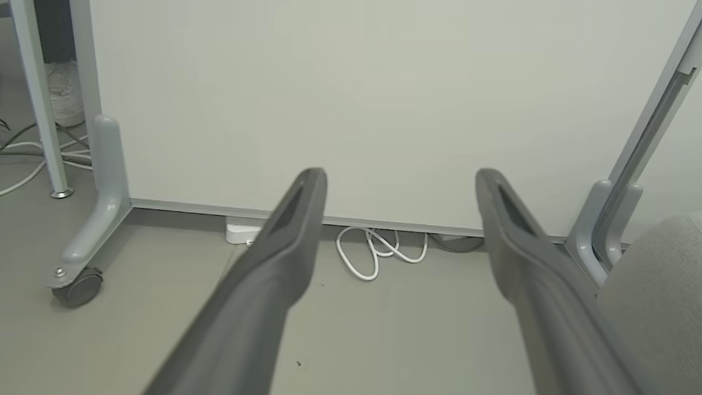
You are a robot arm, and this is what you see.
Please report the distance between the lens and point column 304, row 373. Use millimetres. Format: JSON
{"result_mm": 669}
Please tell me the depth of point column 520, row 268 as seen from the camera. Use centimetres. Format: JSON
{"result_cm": 7.1}
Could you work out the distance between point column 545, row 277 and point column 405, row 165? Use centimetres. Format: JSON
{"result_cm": 72.2}
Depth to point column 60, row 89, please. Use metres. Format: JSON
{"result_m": 1.172}
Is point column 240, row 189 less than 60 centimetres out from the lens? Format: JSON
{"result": false}
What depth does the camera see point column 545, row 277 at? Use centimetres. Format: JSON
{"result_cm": 6.6}
